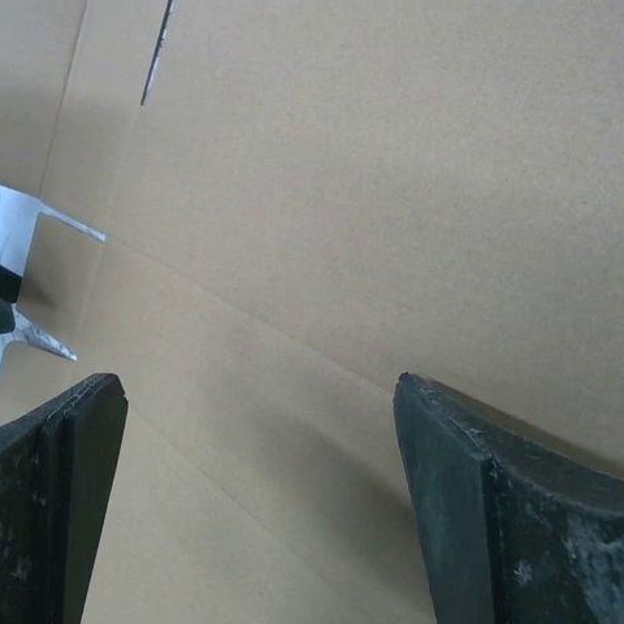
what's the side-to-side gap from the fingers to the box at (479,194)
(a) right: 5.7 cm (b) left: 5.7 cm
a
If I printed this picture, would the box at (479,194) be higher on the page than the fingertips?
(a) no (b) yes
b
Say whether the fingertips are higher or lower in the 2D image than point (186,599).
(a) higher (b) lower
a
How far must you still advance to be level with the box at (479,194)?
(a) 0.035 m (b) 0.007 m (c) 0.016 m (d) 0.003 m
a
